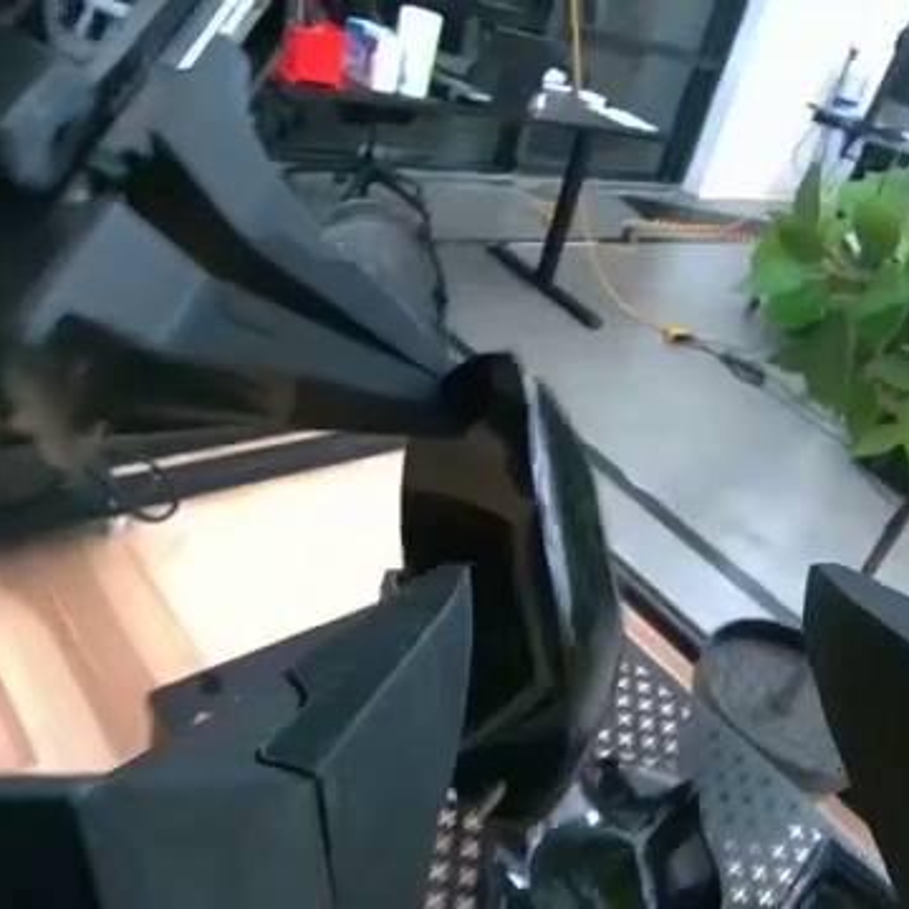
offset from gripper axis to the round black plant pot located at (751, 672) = Right: 4.0in, then down: 10.2in
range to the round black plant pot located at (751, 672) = 20.8in
